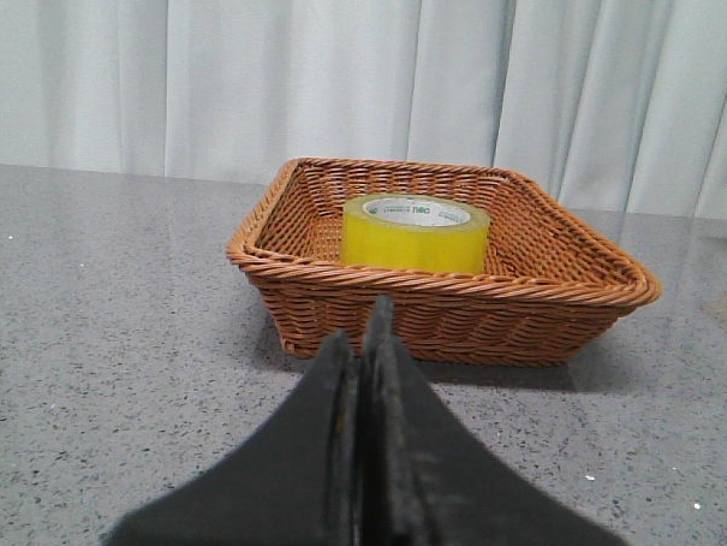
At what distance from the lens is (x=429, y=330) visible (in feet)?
1.09

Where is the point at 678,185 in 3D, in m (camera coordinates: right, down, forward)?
(0.422, -0.117, 0.788)

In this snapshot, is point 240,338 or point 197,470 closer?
point 197,470

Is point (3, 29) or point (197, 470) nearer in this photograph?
point (197, 470)

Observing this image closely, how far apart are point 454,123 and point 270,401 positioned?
21.29 inches

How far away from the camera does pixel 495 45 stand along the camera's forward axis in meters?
0.72

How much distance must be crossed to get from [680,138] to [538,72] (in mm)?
212

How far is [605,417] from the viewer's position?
1.040 feet

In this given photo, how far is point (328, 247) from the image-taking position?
1.717ft

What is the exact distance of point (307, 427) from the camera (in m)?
0.08

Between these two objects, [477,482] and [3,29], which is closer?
[477,482]

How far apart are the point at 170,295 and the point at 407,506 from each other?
0.38 m

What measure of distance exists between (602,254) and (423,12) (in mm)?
449

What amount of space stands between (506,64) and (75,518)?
2.233ft

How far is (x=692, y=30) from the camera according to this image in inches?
28.22

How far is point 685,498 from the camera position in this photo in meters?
0.26

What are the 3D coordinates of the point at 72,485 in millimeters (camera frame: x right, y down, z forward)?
(-116, 84, 242)

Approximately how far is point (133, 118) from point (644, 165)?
66.9 cm

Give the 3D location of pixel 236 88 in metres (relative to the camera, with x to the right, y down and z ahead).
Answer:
(-0.162, -0.234, 0.740)

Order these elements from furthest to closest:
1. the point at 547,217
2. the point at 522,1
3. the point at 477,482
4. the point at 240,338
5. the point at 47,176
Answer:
1. the point at 47,176
2. the point at 522,1
3. the point at 547,217
4. the point at 240,338
5. the point at 477,482

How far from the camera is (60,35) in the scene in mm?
719

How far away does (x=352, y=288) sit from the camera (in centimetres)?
30.5

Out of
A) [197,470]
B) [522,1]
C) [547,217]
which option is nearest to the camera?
[197,470]
